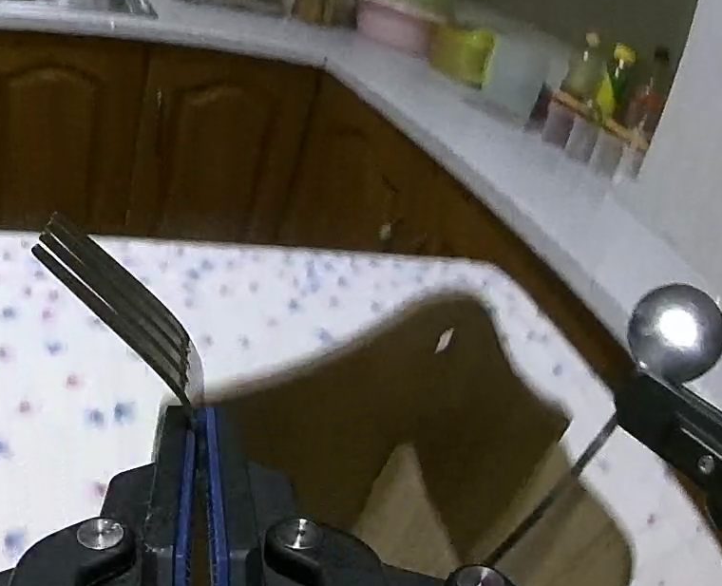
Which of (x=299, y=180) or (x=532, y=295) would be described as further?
(x=299, y=180)

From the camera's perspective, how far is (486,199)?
720 millimetres

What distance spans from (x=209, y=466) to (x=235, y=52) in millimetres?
1103

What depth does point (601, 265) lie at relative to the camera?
61.4 centimetres

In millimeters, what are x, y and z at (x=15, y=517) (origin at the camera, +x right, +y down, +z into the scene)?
(-154, 109, 225)

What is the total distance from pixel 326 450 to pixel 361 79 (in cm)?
94.8

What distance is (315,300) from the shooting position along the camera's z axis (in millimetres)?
466

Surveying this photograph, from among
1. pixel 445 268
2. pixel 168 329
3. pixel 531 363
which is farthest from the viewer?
pixel 445 268

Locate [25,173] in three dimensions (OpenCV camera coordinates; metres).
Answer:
(-0.660, -0.243, 1.015)

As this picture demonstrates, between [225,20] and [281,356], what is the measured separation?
1058mm

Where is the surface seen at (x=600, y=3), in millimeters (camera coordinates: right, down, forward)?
(591, -626, 1146)

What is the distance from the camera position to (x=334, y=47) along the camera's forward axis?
4.047 ft

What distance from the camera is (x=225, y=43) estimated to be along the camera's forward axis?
3.415ft

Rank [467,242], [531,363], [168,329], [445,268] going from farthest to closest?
[467,242]
[445,268]
[531,363]
[168,329]

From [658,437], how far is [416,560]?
80 millimetres

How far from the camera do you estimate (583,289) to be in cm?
58.3

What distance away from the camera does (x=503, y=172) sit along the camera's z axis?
0.77m

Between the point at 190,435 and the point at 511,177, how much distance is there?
722mm

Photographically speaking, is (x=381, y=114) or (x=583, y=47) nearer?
(x=381, y=114)

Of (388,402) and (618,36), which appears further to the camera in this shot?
(618,36)

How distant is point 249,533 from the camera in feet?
0.27

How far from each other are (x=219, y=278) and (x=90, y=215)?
0.84 meters

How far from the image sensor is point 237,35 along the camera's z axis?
1.07 meters
